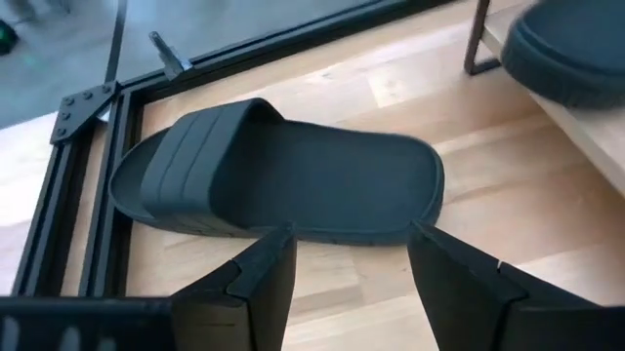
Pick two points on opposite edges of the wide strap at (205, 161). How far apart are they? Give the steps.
True span ≈ 8.9 cm
Edge pixels: (178, 222), (233, 102)
Apparent span = √((233 − 178)² + (222 − 102)²) = 132 px
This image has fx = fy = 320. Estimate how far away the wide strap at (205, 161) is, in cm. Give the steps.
Distance = focal length × true span / apparent span = 320 × 8.9 / 132 = 21.6 cm
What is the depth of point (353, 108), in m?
0.278
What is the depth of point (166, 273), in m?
0.237
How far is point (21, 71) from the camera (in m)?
2.072
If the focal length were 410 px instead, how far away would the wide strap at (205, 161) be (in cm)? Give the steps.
Distance = focal length × true span / apparent span = 410 × 8.9 / 132 = 27.6 cm
